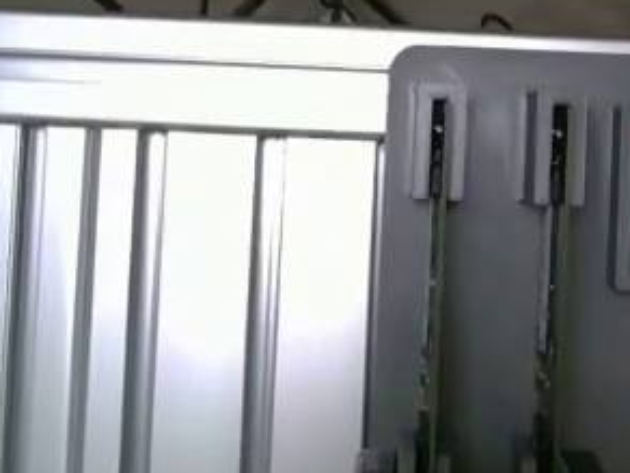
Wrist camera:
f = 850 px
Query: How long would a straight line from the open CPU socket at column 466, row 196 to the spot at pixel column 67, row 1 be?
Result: This image doesn't seem to have an open CPU socket in it.
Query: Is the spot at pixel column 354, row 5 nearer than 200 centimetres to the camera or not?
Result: yes
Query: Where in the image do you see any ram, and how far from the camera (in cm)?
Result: column 428, row 320, 26.6 centimetres
